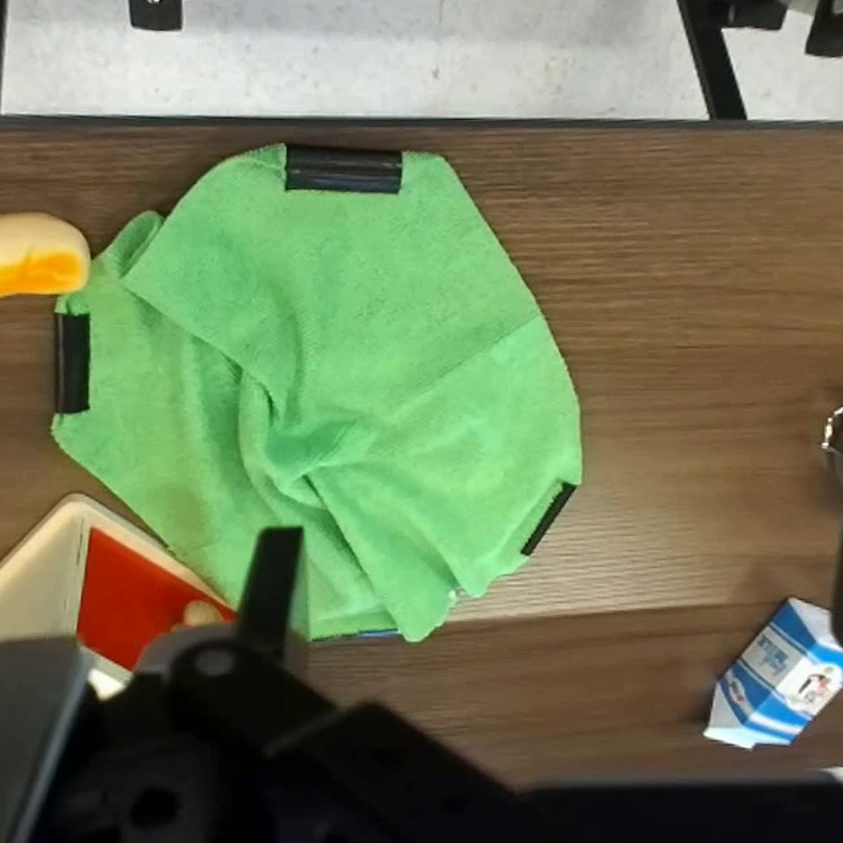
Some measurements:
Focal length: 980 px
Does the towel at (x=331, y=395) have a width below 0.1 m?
nope

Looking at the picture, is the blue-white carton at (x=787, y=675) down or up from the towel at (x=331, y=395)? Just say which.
down

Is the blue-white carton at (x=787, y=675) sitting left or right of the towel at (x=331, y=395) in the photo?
right

